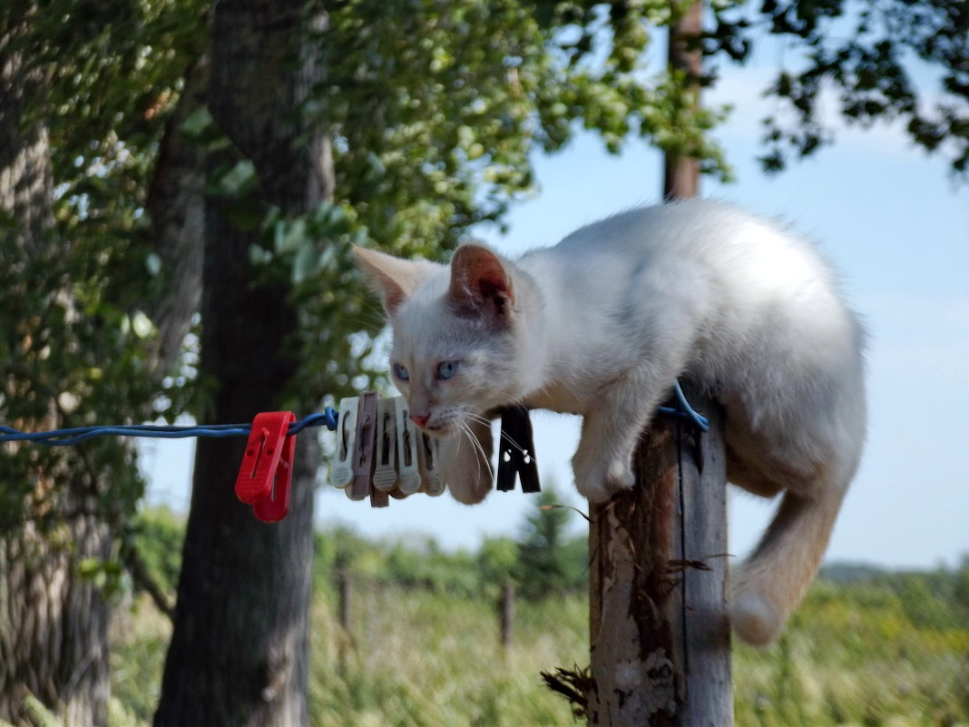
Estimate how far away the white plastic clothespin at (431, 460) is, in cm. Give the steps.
Edge pixels: (429, 435), (431, 496)
Physical size ~ 13.9 cm
Apparent size = sqrt((431 - 429)**2 + (496 - 435)**2) = 61 px
Focal length ~ 1040 px
Distance from the camera = focal length * physical size / apparent size = 1040 * 13.9 / 61 = 237.0 cm
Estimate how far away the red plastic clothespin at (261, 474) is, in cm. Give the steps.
Edge pixels: (273, 411), (262, 521)
Physical size ~ 24.5 cm
Apparent size = sqrt((273 - 262)**2 + (521 - 411)**2) = 111 px
Distance from the camera = focal length * physical size / apparent size = 1040 * 24.5 / 111 = 229.5 cm
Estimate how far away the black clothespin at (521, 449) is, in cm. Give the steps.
Edge pixels: (524, 407), (524, 493)
Physical size ~ 18.9 cm
Apparent size = 493 - 407 = 86 px
Distance from the camera = focal length * physical size / apparent size = 1040 * 18.9 / 86 = 228.6 cm
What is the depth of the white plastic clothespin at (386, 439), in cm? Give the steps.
Edge pixels: (384, 397), (384, 493)
Physical size ~ 21.6 cm
Apparent size = 493 - 397 = 96 px
Distance from the camera = focal length * physical size / apparent size = 1040 * 21.6 / 96 = 234.0 cm
